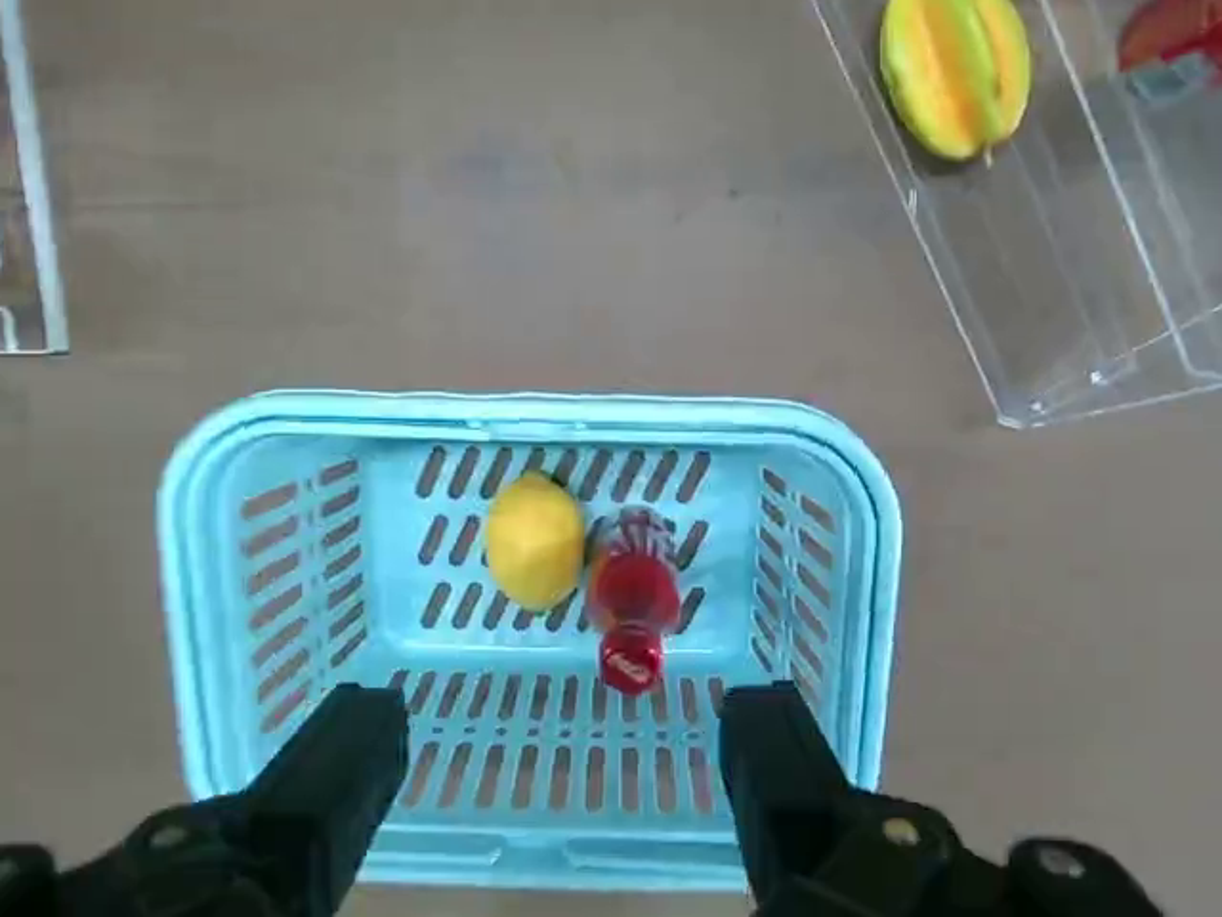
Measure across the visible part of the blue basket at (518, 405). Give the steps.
True size ~ 32.3 cm
Opposite edges: (167, 636), (893, 644)
Apparent size = sqrt((893 - 167)**2 + (644 - 636)**2) = 726 px
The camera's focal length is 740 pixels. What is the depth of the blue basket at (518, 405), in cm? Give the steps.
Distance from the camera = focal length * true size / apparent size = 740 * 32.3 / 726 = 32.9 cm
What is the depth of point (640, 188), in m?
0.461
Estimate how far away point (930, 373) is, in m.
0.479
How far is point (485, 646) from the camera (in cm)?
51.8
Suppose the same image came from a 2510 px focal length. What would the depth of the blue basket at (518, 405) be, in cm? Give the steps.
Distance from the camera = focal length * true size / apparent size = 2510 * 32.3 / 726 = 111.7 cm
